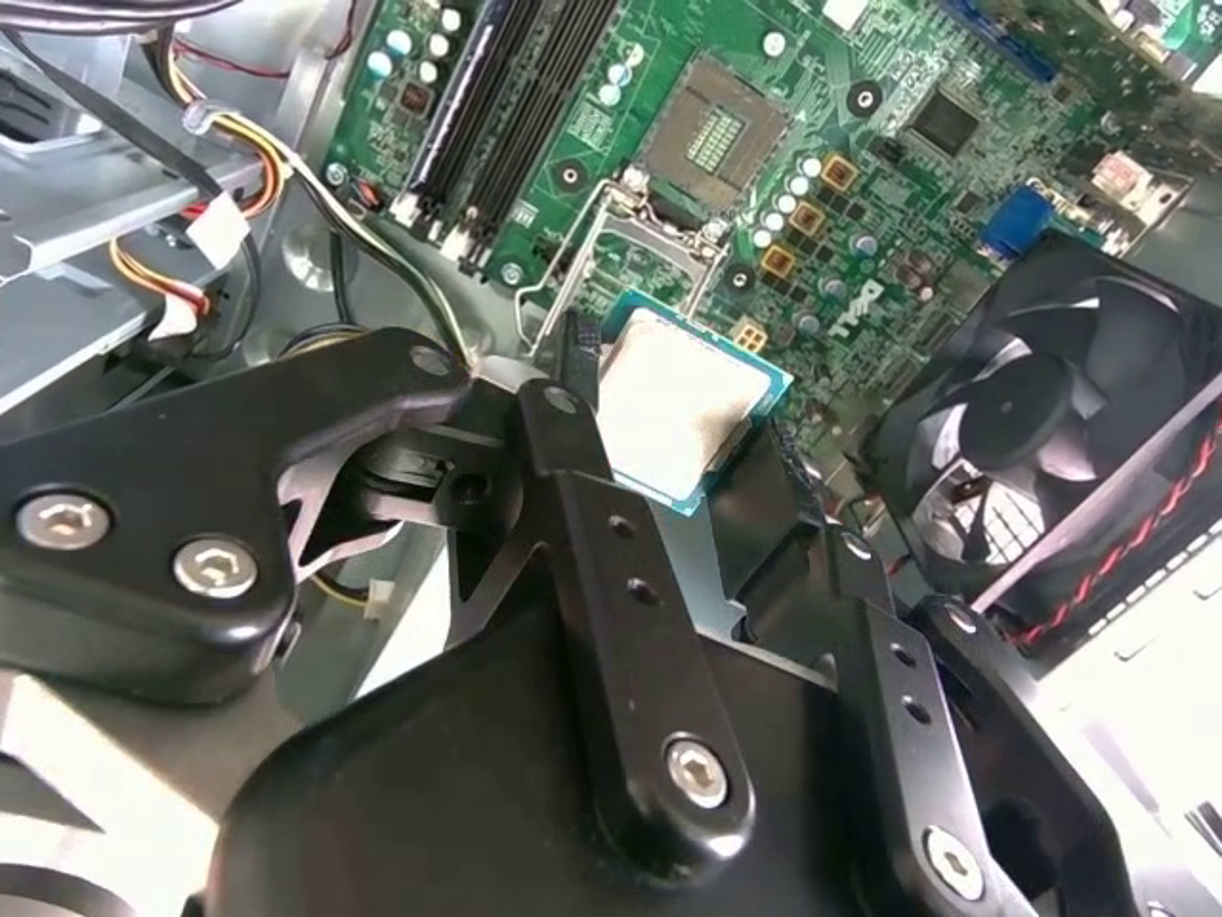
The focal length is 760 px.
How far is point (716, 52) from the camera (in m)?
0.255
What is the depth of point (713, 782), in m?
0.063
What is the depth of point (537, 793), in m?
0.061
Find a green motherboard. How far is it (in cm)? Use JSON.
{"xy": [898, 213], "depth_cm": 28.1}
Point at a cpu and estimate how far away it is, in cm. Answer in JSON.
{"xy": [692, 402], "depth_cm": 14.9}
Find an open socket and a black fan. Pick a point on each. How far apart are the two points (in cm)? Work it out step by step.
Open socket: pixel (720, 128), depth ≈ 26.6 cm
Black fan: pixel (1070, 423), depth ≈ 19.4 cm
Difference in the image plane ≈ 13.4 cm
Depth difference = 26.6 - 19.4 = 7.2 cm
Straight-line distance = sqrt(difference in the image plane^2 + depth difference^2) = sqrt(13.4^2 + 7.2^2) = 15.2 cm
